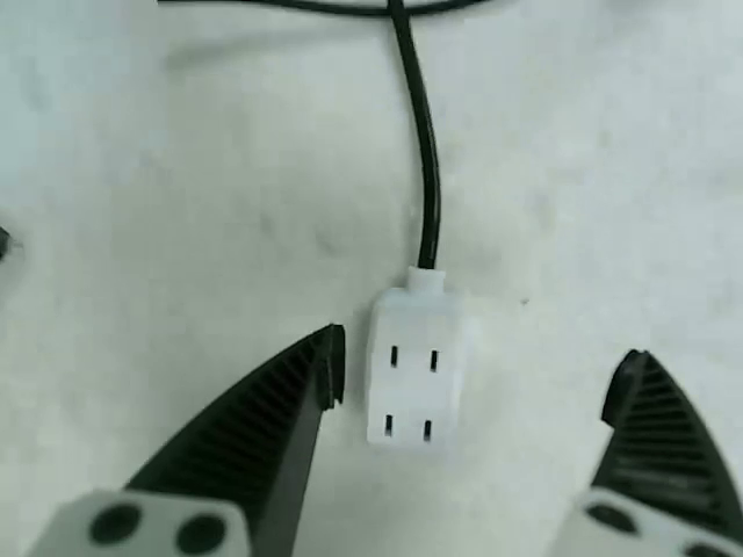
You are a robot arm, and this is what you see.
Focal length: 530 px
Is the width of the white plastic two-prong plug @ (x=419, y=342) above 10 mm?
yes
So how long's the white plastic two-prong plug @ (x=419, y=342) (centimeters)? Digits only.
6
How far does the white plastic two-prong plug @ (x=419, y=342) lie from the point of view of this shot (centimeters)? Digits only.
18
